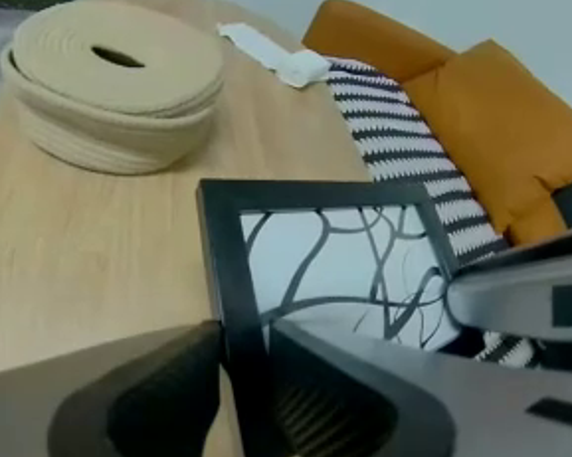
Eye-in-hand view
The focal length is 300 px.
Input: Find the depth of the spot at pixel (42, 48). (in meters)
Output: 0.182
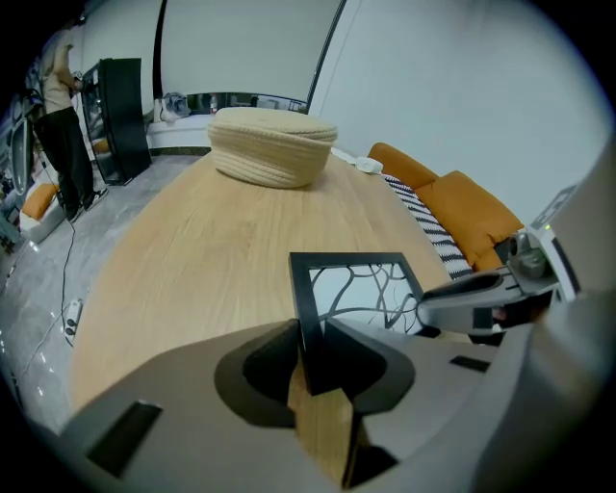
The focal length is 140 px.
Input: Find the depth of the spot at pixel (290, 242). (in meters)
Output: 0.156
